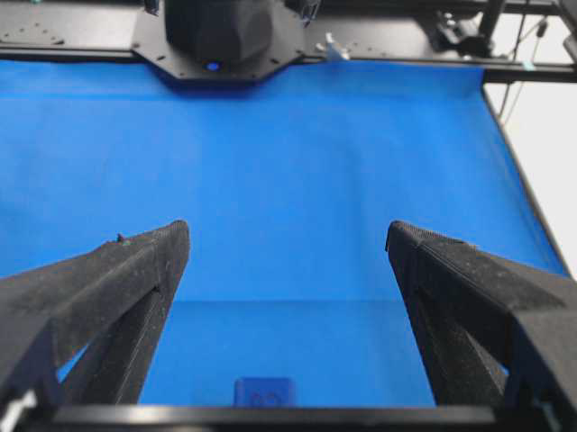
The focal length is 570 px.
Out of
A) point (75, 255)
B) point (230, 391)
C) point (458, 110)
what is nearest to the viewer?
point (230, 391)

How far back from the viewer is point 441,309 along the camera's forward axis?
5.31 inches

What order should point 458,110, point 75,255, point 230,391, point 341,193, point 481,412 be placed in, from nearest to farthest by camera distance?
point 481,412 < point 230,391 < point 75,255 < point 341,193 < point 458,110

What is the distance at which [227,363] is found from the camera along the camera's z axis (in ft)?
1.402

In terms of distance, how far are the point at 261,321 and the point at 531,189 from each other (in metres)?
0.305

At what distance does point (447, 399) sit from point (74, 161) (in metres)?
0.492

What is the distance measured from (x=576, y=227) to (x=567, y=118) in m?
0.171

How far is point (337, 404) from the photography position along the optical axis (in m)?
0.411

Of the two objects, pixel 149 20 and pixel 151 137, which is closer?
pixel 151 137

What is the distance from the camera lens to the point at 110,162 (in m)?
0.550

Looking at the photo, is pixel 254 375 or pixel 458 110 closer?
pixel 254 375

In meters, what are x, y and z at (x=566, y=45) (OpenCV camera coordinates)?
(0.359, -0.208, 0.709)

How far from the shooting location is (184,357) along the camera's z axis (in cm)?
42.7

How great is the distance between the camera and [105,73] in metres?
0.636

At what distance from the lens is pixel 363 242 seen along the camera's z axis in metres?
0.509

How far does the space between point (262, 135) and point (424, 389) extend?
295mm

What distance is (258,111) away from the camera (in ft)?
2.014

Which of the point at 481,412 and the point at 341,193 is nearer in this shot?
the point at 481,412

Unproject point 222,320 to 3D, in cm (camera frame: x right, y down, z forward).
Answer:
(-4.4, 8.5, 45.0)

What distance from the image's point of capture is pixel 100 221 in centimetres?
50.2

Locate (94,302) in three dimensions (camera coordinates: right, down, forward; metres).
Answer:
(-0.034, 0.017, 0.107)

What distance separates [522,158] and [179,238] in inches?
20.62

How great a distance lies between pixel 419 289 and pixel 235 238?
36.9 cm
